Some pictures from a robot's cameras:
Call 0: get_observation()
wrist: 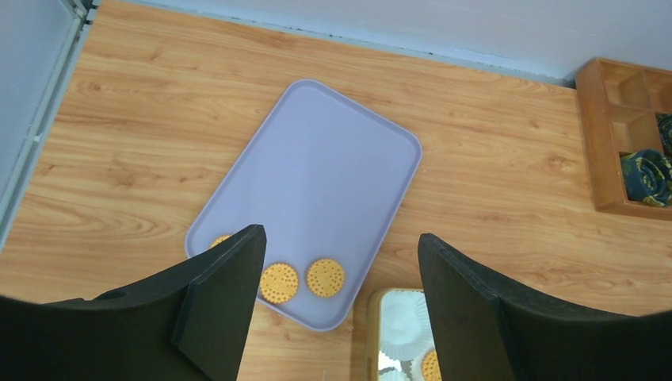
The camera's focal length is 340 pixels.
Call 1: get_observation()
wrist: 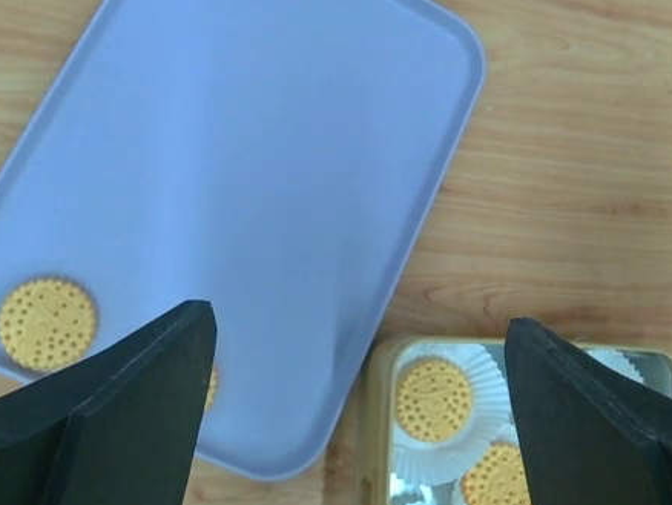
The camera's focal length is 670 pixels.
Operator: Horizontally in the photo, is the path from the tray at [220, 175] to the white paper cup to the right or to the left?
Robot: Right.
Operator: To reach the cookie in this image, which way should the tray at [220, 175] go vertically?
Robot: Down.
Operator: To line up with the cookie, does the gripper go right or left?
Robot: Left.
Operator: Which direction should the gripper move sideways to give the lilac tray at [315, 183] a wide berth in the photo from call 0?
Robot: Right.
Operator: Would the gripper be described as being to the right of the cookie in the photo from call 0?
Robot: Yes.
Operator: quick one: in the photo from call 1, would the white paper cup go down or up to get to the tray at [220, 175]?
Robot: Up.
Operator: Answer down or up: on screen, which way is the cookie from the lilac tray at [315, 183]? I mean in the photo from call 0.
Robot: Down.
